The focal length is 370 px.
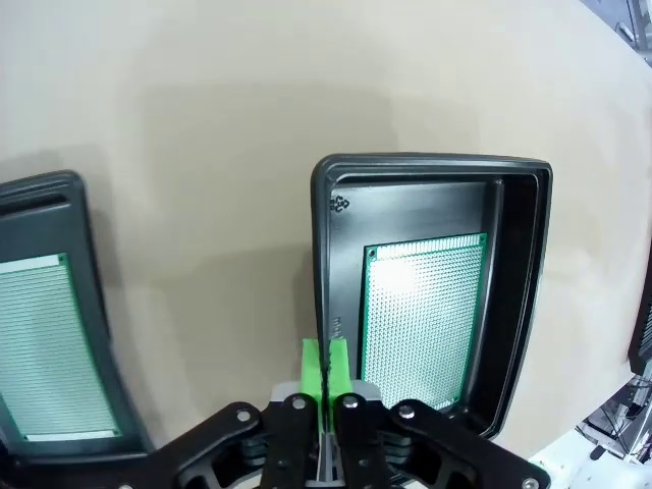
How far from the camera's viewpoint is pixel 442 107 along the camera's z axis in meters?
0.234

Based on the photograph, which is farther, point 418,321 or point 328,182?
point 418,321

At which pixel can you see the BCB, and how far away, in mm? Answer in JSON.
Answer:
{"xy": [424, 317], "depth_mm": 176}

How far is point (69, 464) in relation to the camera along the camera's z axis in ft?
0.566

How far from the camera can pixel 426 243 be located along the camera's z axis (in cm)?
16.5

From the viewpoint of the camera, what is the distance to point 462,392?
0.670 feet

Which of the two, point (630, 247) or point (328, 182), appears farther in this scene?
point (630, 247)

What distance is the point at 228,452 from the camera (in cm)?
8.7

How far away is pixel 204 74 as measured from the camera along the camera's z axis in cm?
17.4

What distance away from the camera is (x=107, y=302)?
17.6cm

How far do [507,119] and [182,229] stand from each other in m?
0.253

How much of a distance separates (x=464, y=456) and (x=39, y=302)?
0.212 meters

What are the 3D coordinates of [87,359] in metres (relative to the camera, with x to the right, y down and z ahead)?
(-0.139, 0.064, 0.174)

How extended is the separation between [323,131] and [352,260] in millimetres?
90

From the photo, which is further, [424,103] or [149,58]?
[424,103]

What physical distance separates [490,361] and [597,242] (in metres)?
0.283

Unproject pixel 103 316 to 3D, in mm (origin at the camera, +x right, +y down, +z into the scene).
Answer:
(-121, 36, 171)

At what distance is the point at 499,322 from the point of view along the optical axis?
0.186 m
